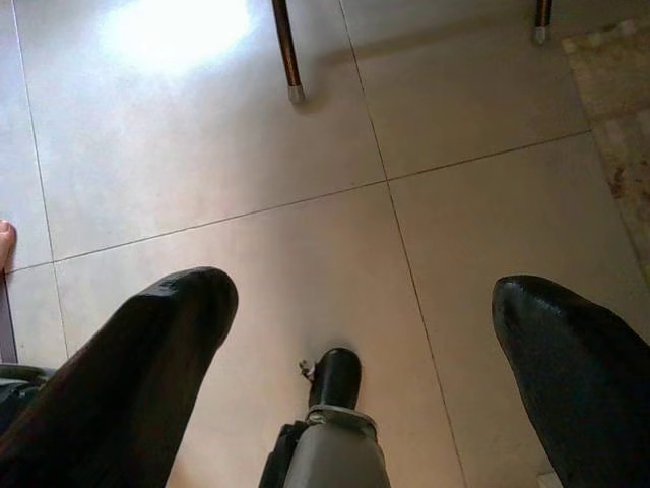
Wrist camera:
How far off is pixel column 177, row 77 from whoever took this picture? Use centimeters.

71.1

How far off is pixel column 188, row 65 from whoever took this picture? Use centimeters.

71.1

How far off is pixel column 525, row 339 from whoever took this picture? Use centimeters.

8.6

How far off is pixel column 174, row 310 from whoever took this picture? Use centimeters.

7.3

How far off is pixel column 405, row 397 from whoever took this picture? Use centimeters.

63.7

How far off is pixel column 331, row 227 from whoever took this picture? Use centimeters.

67.1

